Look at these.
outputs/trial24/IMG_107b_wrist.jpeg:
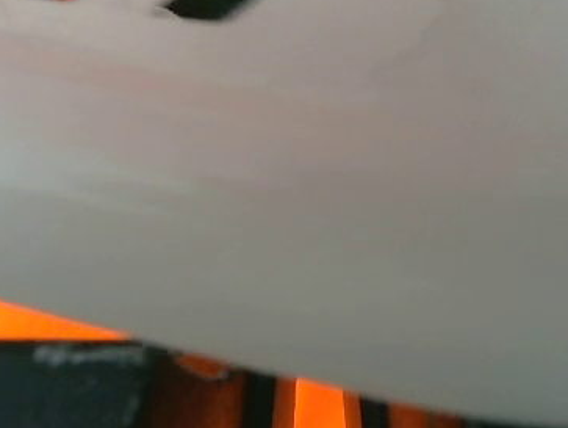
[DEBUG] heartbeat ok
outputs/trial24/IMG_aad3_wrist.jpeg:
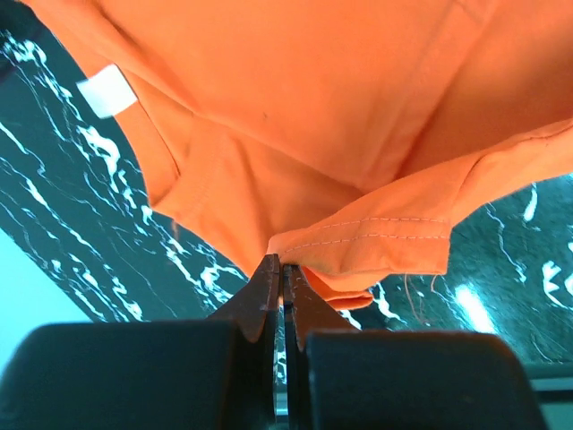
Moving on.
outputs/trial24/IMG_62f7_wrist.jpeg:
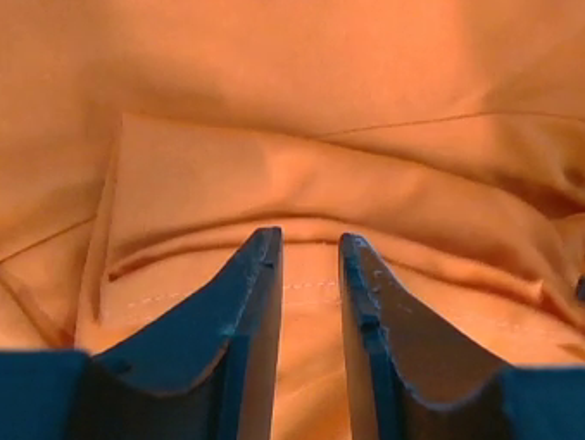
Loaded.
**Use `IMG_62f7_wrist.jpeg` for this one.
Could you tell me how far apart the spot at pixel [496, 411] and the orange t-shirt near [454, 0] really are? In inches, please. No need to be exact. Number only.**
7

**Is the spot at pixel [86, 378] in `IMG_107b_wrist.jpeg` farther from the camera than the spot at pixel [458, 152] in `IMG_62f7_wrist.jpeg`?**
no

